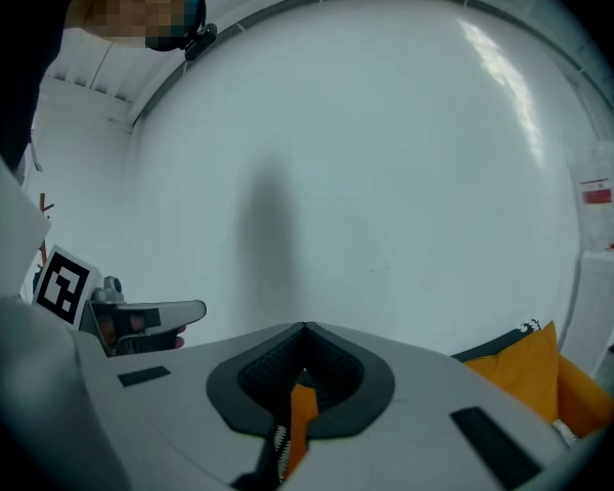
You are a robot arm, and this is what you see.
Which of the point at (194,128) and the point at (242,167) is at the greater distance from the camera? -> the point at (194,128)
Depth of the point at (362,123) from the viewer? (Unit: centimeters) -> about 37.2 cm
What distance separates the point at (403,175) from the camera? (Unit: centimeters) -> about 35.3 cm
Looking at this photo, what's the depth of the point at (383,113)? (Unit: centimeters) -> about 34.8 cm
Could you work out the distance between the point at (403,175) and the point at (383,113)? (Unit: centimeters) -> about 21.2 cm
